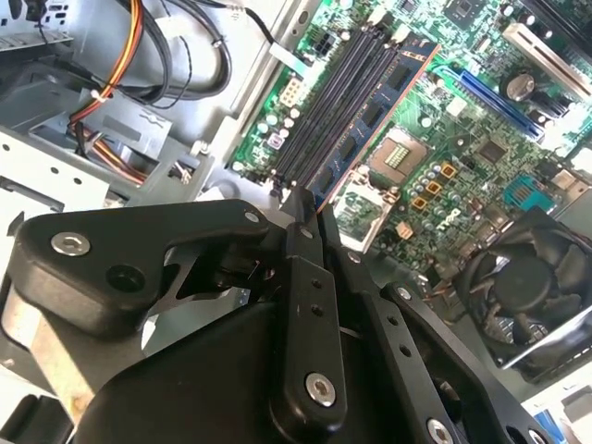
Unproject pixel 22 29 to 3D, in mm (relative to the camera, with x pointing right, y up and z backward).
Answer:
(-168, 119, -224)

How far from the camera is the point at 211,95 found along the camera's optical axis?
0.292 m

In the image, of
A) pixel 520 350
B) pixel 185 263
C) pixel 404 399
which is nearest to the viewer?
pixel 404 399

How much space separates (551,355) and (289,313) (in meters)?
0.241

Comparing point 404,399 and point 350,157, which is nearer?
point 404,399

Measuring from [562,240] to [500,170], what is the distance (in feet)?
0.297

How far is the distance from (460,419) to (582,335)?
20.1cm

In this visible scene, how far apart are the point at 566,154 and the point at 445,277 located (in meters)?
0.146

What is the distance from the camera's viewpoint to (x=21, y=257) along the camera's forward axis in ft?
0.207

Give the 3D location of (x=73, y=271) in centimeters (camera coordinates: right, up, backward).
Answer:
(-3.9, -0.9, -6.4)

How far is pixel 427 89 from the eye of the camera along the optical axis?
282 millimetres

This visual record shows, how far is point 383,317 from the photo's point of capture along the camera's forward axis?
0.089 m

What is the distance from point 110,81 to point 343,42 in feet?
0.529

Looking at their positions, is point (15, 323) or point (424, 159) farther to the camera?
point (424, 159)

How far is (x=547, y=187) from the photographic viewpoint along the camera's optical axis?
0.305 m

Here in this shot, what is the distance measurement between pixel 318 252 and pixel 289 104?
194 mm

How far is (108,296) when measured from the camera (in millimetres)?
63

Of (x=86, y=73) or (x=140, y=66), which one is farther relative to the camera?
(x=140, y=66)

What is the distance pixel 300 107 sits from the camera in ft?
0.926

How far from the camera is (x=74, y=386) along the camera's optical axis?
60 millimetres

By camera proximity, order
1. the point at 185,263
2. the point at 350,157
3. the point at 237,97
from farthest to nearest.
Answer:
the point at 237,97, the point at 350,157, the point at 185,263

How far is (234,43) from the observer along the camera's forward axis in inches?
10.94

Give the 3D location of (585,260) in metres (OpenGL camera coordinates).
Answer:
(0.183, -0.024, -0.228)
